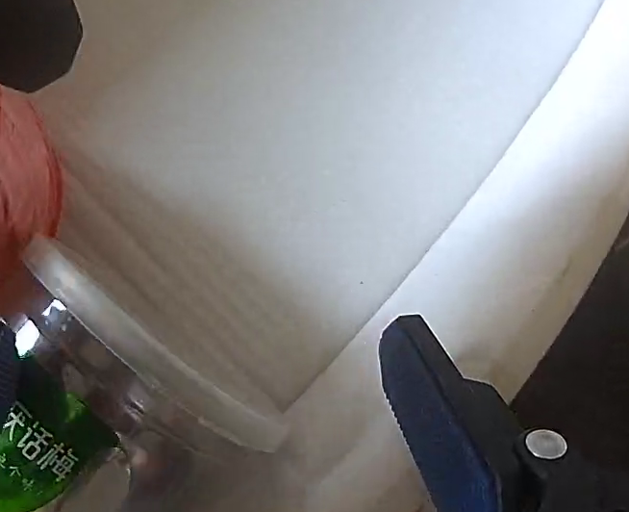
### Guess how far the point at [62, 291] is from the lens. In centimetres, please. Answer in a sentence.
The point at [62, 291] lies at roughly 12.9 cm from the camera.

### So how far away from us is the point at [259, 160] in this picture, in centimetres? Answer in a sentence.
The point at [259, 160] is at a depth of 22.1 cm.

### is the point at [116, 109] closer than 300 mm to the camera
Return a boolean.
true

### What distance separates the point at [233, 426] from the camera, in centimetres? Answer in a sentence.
Relative to the camera, the point at [233, 426] sits at a depth of 13.9 cm.

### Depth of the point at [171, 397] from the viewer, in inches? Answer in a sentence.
The distance between the lens and the point at [171, 397] is 5.2 in.

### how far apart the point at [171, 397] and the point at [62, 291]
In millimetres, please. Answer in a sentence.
The estimated distance from the point at [62, 291] to the point at [171, 397] is 36 mm.

